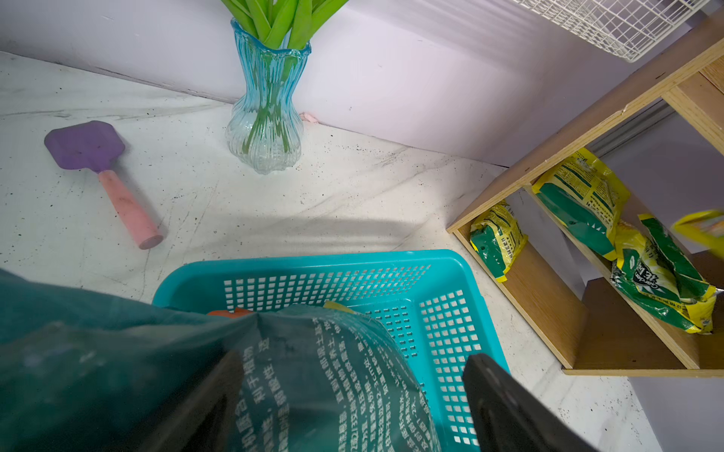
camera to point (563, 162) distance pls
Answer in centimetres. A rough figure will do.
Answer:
39 centimetres
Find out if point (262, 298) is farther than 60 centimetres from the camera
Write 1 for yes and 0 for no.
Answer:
0
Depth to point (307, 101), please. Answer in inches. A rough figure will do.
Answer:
18 inches
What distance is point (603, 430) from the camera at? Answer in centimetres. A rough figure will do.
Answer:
44 centimetres
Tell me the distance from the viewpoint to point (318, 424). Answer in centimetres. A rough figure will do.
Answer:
12 centimetres
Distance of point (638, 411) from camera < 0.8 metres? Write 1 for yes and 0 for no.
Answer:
1
